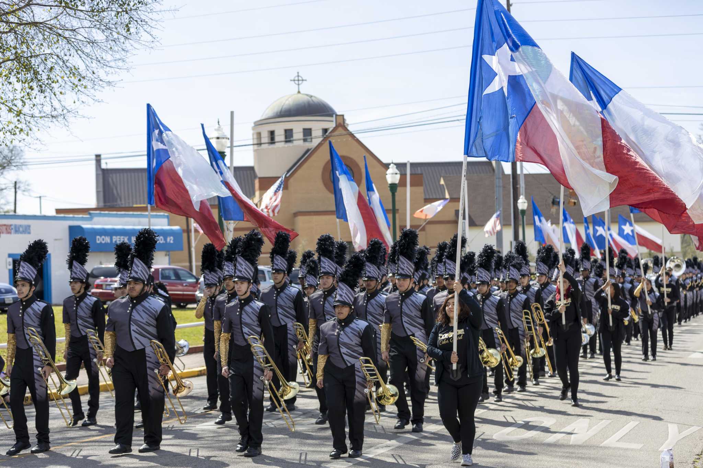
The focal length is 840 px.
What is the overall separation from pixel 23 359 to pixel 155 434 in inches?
70.7

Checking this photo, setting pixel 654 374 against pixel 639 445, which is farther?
pixel 654 374

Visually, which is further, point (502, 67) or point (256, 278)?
point (256, 278)

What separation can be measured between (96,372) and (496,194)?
2164 centimetres

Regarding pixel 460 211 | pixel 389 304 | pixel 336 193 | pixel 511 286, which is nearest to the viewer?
pixel 460 211

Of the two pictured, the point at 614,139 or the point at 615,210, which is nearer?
the point at 614,139

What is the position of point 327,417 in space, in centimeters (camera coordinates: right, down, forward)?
(-27, 214, 978)

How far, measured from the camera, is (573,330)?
472 inches

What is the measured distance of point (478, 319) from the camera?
27.7ft

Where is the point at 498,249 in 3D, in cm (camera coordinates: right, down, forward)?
(494, 51, 2822)

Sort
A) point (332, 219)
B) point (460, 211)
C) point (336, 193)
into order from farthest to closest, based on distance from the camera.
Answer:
point (332, 219), point (336, 193), point (460, 211)

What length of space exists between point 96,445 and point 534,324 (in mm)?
7545

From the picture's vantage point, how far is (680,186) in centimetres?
981

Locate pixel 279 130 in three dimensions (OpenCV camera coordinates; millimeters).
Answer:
(-6377, -9267, 74875)

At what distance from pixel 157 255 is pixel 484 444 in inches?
1480

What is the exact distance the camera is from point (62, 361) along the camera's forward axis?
16469 millimetres

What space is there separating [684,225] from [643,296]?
8883mm

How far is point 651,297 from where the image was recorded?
18875 millimetres

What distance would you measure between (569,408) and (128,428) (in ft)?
20.2

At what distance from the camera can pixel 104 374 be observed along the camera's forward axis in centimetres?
1634

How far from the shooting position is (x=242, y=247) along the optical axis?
9938 millimetres

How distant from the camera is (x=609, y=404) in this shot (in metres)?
12.2

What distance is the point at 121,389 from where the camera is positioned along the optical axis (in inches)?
358
